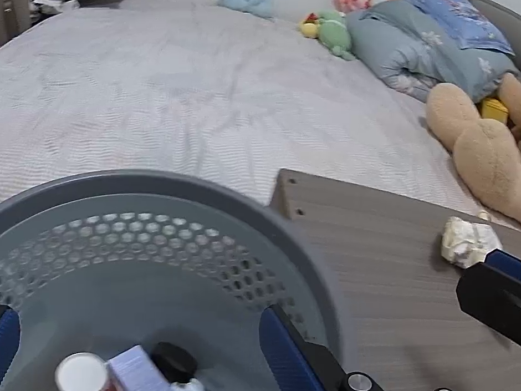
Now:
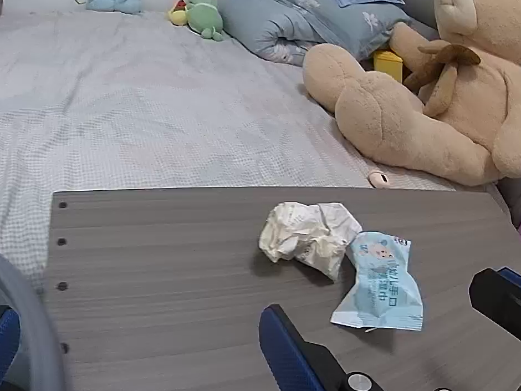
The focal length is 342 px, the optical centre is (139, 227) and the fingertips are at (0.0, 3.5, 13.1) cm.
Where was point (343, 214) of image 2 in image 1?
[491, 234]
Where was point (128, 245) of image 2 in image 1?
[350, 226]
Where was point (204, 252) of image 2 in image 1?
[401, 243]
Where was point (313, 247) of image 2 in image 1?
[470, 255]
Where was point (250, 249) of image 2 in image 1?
[428, 249]
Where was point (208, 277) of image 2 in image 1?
[406, 263]
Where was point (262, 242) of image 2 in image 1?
[445, 242]
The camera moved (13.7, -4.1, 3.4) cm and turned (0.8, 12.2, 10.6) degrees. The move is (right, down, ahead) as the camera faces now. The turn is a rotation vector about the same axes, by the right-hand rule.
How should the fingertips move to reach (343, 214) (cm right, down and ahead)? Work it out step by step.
In image 1: (491, 234)
Lens distortion: too large to triangulate
Depth by eye ≈ 24.6 cm
Right of the camera ≈ 16.9 cm
Down from the camera ≈ -1.1 cm
From the fingertips = (right, down, depth) − fingertips = (16.9, -1.1, 24.6) − (0.0, 3.5, 13.1) = (16.9, -4.6, 11.5) cm
Is that point where the fingertips would close? no
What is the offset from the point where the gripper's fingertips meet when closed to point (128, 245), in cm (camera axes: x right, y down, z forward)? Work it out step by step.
In image 1: (350, 226)
Lens distortion: too large to triangulate
Depth by eye ≈ 26.8 cm
Right of the camera = (x − centre x) × depth ÷ focal length = (128 − 139) × 26.8 ÷ 342 = -0.9 cm
Down from the camera = (y − centre y) × depth ÷ focal length = (245 − 227) × 26.8 ÷ 342 = 1.4 cm
From the fingertips = (right, down, depth) − fingertips = (-0.9, 1.4, 26.8) − (0.0, 3.5, 13.1) = (-0.9, -2.1, 13.7) cm
Is that point where the fingertips would close? no
